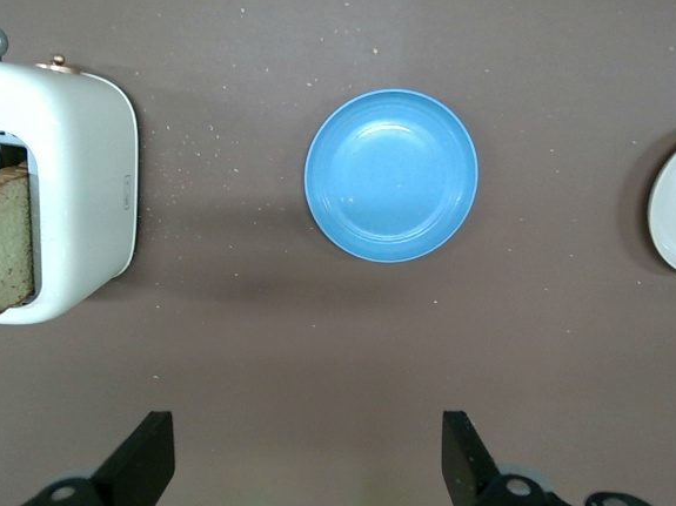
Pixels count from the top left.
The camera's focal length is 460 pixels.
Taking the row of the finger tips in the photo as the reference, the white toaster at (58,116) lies above it.
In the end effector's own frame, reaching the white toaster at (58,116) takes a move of 21.5 cm left, 15.0 cm up and 21.2 cm forward.
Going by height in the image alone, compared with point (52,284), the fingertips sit lower.
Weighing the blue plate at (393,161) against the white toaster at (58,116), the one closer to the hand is the white toaster.
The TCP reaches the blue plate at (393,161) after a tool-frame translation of 7.4 cm right, 13.1 cm up and 38.1 cm forward.
